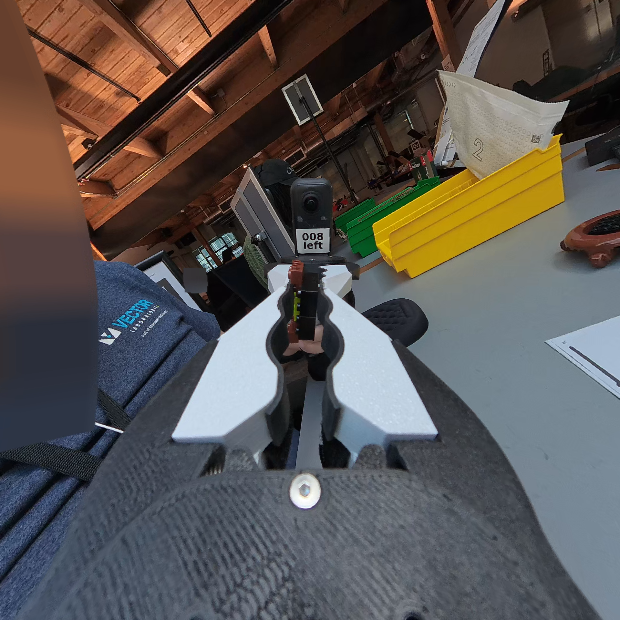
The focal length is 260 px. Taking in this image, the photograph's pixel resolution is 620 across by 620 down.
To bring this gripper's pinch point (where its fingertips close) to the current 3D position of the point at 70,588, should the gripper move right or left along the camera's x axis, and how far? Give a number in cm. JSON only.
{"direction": "left", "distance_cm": 3.7}

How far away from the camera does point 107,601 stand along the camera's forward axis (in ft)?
0.125

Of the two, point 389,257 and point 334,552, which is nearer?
point 334,552

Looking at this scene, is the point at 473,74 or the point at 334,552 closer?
the point at 334,552

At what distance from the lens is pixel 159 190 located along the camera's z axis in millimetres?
4994

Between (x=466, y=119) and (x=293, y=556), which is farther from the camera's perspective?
(x=466, y=119)

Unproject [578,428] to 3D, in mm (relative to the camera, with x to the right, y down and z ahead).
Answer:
(169, 74, 163)

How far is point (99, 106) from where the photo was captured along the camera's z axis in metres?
3.322

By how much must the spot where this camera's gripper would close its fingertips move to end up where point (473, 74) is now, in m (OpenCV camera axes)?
(0.512, -0.725, 0.660)

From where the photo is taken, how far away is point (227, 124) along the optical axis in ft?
14.932

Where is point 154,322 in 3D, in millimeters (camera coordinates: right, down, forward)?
(-188, 15, 314)

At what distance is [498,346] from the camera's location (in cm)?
25.3

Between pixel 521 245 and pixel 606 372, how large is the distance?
27.0 cm

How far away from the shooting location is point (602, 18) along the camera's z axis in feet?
15.177

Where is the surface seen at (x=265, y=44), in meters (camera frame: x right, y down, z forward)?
(-0.622, -3.698, 3.617)

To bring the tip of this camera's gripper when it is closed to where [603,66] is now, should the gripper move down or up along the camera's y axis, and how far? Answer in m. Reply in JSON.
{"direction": "up", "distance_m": 1.532}

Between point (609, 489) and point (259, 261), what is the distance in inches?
45.99

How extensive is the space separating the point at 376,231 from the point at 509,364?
0.490 metres

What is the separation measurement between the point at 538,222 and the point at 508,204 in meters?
0.054

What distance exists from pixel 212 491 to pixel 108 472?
0.026 meters

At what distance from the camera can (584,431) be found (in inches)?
6.32

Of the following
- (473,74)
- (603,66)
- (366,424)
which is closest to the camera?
(366,424)

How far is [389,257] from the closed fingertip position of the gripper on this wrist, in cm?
40.4

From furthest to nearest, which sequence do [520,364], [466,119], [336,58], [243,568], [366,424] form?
[336,58] > [466,119] > [520,364] > [366,424] > [243,568]

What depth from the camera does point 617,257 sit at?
264 mm

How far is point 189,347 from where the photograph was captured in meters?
0.323

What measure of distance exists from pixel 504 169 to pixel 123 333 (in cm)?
57.6
